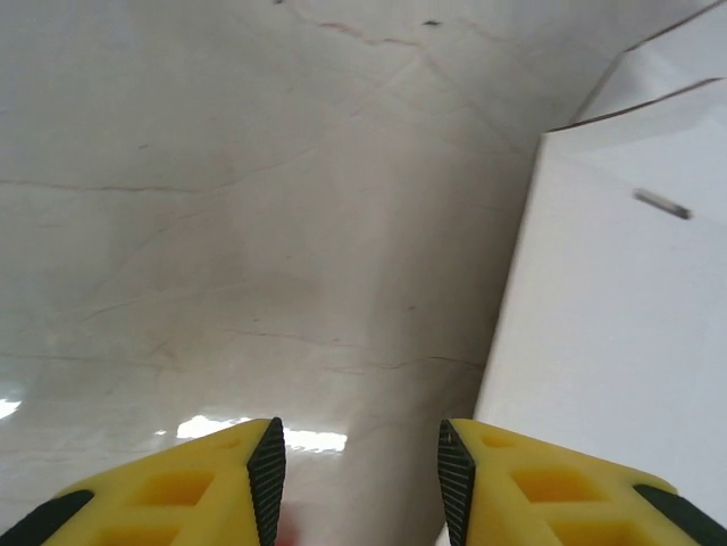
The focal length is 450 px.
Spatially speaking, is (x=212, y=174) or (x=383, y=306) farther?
(x=383, y=306)

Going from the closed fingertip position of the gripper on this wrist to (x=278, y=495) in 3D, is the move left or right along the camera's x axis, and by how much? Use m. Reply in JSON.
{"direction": "left", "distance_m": 0.017}

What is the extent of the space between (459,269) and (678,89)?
0.11 m

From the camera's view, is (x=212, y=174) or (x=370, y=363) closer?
(x=212, y=174)

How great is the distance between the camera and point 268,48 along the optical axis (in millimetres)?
107

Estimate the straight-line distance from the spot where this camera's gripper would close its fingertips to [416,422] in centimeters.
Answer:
5.4

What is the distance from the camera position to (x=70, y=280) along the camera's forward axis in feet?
0.33

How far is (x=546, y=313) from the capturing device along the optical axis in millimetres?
156

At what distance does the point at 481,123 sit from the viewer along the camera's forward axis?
0.13m

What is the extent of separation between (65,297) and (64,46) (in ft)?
0.17

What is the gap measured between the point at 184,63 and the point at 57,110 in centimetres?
2.9

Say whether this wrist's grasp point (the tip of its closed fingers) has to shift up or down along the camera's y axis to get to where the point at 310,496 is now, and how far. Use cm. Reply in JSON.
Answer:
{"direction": "down", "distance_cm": 3.1}

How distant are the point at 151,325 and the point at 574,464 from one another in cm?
9.4

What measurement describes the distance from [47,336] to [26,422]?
0.02m

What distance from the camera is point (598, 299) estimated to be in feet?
0.54

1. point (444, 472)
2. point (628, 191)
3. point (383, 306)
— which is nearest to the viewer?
point (444, 472)

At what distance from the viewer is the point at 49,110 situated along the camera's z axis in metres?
0.09

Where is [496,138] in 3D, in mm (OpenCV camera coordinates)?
(43, -42, 136)

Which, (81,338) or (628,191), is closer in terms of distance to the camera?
(81,338)

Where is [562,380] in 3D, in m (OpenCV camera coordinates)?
(0.076, 0.039, 0.164)

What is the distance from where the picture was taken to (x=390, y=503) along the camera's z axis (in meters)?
0.14

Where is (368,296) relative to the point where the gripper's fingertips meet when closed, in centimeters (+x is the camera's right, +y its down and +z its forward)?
(0.2, -2.9, 3.5)

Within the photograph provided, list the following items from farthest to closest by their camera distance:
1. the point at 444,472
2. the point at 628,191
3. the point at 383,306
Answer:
1. the point at 628,191
2. the point at 383,306
3. the point at 444,472

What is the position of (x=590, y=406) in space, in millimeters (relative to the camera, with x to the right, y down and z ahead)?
(91, 52, 173)

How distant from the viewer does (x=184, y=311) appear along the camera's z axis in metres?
0.11

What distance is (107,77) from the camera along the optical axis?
9.6cm
